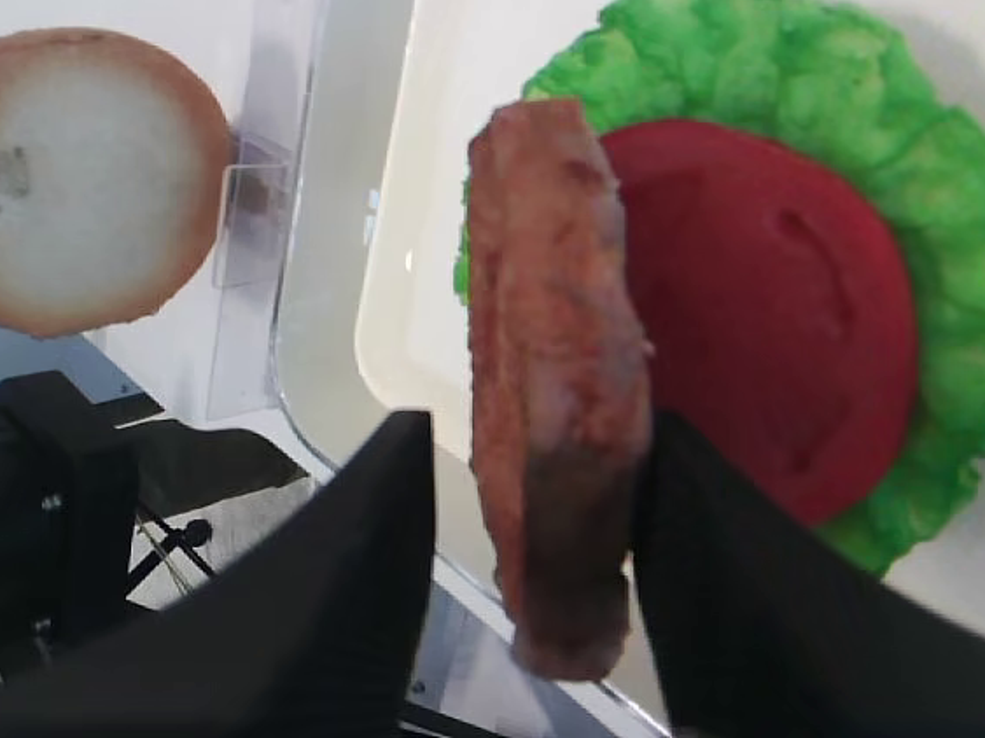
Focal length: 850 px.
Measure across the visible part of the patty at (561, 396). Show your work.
True size ≈ 8.3 cm
Opposite edges: (561, 100), (561, 679)
Size in the image = 679 - 100 = 579 px
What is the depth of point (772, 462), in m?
0.154
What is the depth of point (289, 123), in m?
0.280
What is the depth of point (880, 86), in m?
0.145
